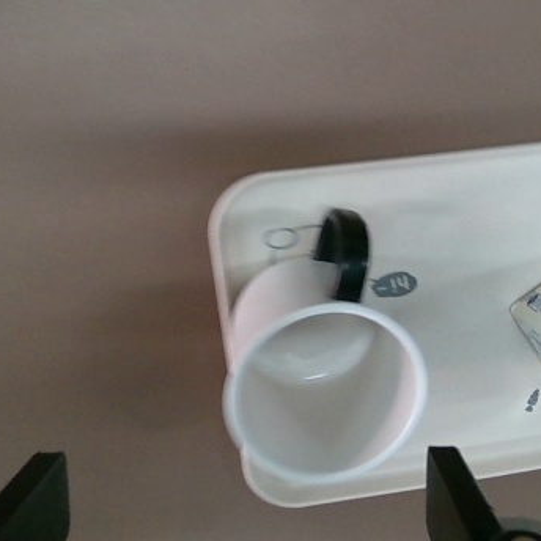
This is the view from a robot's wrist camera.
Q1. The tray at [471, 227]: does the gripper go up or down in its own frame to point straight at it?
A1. up

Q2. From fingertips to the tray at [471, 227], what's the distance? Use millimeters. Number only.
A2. 241

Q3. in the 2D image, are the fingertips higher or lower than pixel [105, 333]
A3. lower

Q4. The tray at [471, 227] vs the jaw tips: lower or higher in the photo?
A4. higher

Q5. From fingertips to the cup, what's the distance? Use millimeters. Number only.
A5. 221

